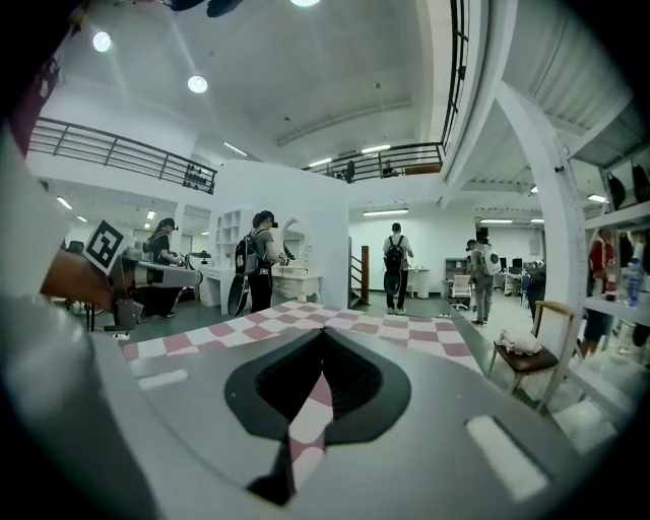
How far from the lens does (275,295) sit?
1907 millimetres

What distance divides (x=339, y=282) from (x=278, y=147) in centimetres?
695.7

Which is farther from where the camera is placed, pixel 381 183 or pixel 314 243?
pixel 381 183

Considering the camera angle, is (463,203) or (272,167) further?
(463,203)

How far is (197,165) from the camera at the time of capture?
11.774 ft

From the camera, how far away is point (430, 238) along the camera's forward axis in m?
3.61

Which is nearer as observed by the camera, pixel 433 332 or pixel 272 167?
pixel 433 332

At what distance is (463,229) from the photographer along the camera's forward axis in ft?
10.44

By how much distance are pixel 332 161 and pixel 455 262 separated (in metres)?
4.22

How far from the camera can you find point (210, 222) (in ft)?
11.96

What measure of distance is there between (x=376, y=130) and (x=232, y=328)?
709.8 centimetres

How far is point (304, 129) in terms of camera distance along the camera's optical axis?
16.374 feet

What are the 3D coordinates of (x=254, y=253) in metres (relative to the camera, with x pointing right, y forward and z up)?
(-0.702, 1.445, 0.007)

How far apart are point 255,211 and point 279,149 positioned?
17.553 ft

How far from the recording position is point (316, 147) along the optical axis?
605.0 centimetres

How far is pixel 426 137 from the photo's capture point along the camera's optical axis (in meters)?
3.70

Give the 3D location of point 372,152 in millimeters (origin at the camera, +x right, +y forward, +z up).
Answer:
(1205, 3387, 2576)
